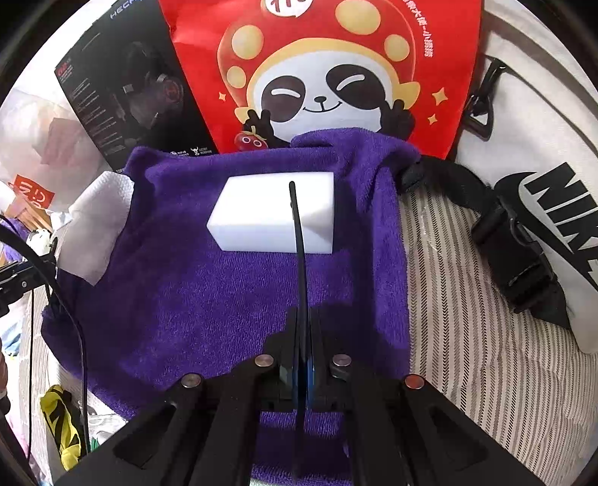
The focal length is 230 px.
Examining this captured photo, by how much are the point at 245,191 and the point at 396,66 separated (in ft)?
0.456

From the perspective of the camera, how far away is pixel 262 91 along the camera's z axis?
0.500ft

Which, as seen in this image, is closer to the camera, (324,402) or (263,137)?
(324,402)

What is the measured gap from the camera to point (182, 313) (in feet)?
0.475

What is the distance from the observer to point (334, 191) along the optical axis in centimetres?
16.5

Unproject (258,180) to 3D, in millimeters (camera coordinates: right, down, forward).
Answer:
(-28, -44, 159)

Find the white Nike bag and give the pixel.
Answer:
(544, 168)

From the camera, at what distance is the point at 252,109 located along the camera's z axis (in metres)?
0.167

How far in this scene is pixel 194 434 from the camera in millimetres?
46

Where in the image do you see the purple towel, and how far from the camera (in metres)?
[230, 300], 0.146 metres

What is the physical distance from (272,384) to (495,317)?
0.155m

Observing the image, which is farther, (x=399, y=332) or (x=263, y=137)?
(x=263, y=137)

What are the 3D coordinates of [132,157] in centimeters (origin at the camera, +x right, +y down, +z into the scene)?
(-17.6, -9.3, 18.7)

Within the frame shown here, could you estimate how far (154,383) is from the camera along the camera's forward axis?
0.387 feet

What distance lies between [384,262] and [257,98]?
0.154 m

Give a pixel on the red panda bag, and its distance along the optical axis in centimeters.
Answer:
[317,73], 13.3 centimeters

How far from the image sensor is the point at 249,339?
0.429 feet

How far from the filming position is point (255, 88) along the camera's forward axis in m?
0.151

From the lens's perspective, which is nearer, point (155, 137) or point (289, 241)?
point (289, 241)

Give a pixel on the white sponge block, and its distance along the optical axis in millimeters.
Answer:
(271, 217), 139 millimeters

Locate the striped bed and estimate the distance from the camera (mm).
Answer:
(468, 338), 112 mm

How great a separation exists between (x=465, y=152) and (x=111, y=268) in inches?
13.56
